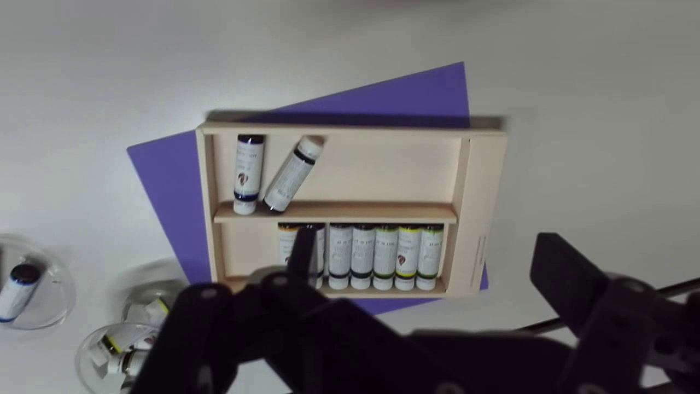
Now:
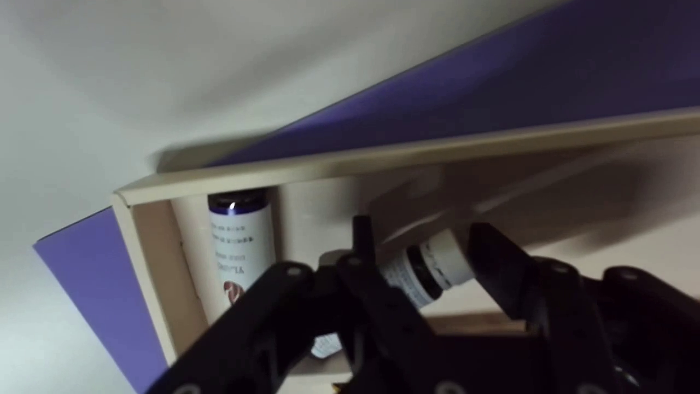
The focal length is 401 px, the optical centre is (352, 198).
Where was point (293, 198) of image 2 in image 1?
[272, 141]
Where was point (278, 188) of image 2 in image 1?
[267, 136]
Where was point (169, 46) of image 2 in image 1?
[227, 66]
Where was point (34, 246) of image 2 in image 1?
[127, 148]
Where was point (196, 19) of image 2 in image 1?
[242, 58]
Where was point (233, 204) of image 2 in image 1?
[250, 140]
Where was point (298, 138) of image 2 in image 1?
[278, 115]
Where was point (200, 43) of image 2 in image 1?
[242, 68]
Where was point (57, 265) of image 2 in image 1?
[137, 160]
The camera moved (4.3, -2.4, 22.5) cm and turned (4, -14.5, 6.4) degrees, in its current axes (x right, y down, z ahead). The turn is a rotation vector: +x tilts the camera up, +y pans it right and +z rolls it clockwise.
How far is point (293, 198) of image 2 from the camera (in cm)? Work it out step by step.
In image 1: (272, 141)
Lens distortion: small
Without the rotation = (272, 141) rotated by (-4, 14.5, -6.4) degrees = (370, 174)
Parallax in x = 370 − 293 = 77 px
Pixels from centre = 370 − 352 = 18 px
Depth = (focal length × move right − pixels from centre × move ahead) / parallax = (401 × 4.3 − 18 × 22.5) / 77 = (1724.3 − 405) / 77 = 1319.3 / 77 = 17.1 cm
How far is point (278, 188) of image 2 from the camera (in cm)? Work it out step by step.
In image 1: (267, 136)
Lens distortion: small
Without the rotation = (267, 136) rotated by (-4, 14.5, -6.4) degrees = (365, 170)
Parallax in x = 365 − 278 = 87 px
Pixels from centre = 365 − 352 = 13 px
Depth = (focal length × move right − pixels from centre × move ahead) / parallax = (401 × 4.3 − 13 × 22.5) / 87 = (1724.3 − 292.5) / 87 = 1431.8 / 87 = 16.5 cm
